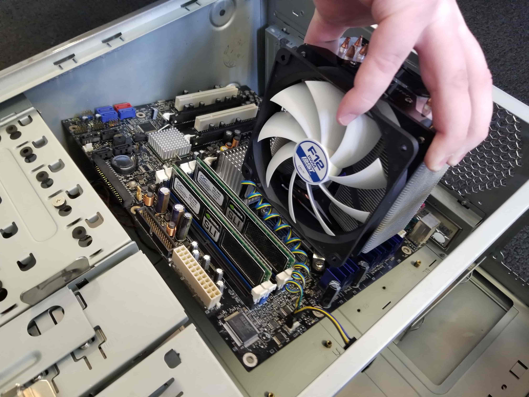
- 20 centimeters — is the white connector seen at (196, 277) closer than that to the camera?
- no
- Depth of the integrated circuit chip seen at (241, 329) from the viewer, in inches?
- Depth: 18 inches.
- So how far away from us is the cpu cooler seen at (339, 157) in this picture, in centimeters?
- I'd estimate 40 centimeters.
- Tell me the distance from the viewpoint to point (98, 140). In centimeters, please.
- 54 centimeters from the camera.
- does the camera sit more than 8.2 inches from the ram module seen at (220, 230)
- yes
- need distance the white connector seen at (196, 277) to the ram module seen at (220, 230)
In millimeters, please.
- 39 millimeters or so.
